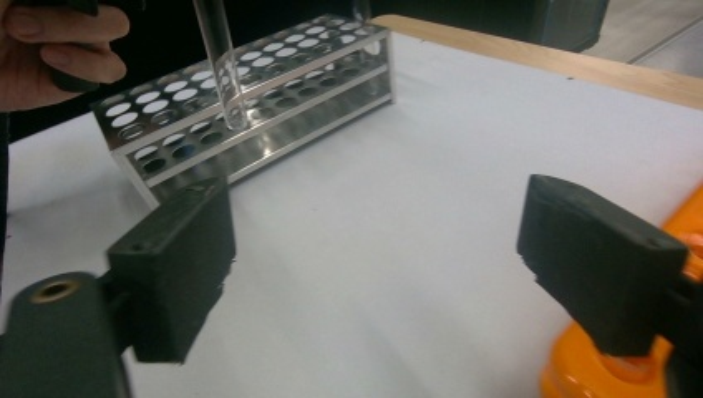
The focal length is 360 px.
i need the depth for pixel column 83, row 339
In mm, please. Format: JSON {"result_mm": 52}
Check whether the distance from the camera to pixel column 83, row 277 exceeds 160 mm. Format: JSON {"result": false}
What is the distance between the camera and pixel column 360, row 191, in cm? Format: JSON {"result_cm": 27.6}
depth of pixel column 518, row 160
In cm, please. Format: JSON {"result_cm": 27.6}
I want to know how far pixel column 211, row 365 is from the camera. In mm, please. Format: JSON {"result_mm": 192}
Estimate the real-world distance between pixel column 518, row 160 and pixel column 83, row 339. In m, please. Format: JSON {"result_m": 0.284}
